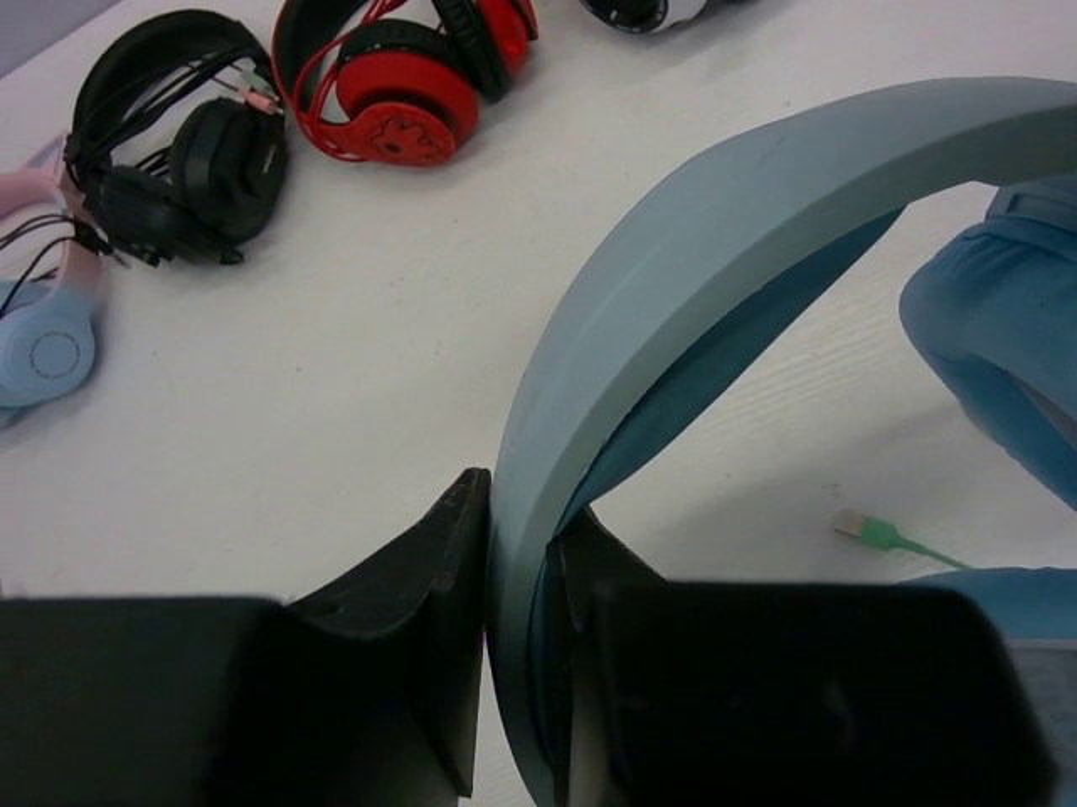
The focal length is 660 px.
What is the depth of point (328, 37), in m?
0.463
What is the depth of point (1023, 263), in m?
0.122
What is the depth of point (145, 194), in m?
0.413
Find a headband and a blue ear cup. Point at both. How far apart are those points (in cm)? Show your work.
Headband: at (749, 231), depth ~ 8.6 cm
Blue ear cup: at (46, 335), depth ~ 43.8 cm
Difference in the image plane ~ 36.3 cm
Depth difference = 43.8 - 8.6 = 35.2 cm
Total distance = sqrt(difference in the image plane**2 + depth difference**2) = sqrt(36.3**2 + 35.2**2) = 50.6 cm
